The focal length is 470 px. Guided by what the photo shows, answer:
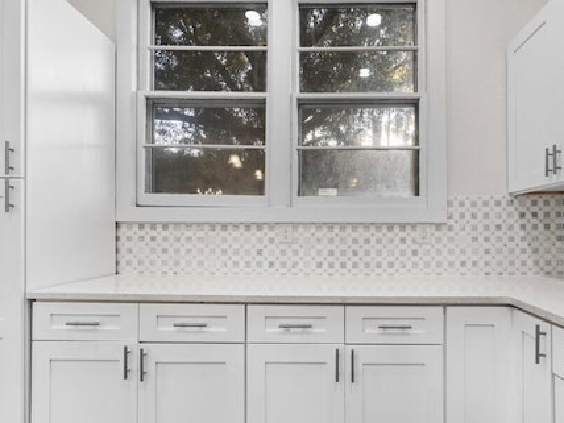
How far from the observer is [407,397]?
5.97ft

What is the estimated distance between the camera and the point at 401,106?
2.66 meters

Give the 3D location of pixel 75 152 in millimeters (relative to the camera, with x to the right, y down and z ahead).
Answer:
(-965, -277, 2355)

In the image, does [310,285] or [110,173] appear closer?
[310,285]

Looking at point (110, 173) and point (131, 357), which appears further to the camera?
point (110, 173)

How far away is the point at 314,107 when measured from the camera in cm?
272

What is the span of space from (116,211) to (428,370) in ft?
6.08

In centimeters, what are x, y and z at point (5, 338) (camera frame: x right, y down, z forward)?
(-108, 50, 197)

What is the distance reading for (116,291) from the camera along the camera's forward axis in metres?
1.99

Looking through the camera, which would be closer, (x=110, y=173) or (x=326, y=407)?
(x=326, y=407)

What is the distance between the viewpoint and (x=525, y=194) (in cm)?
247

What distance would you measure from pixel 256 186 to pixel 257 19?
970 millimetres

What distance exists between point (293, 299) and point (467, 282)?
0.95m

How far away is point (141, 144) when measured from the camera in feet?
9.06

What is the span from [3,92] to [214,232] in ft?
3.75

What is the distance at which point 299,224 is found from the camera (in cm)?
263

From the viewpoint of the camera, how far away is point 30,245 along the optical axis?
2.02m

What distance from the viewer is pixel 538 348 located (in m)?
1.54

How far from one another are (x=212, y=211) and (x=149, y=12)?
4.01 ft

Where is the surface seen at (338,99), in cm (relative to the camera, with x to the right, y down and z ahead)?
(32, -64, 268)

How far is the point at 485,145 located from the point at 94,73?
211 centimetres
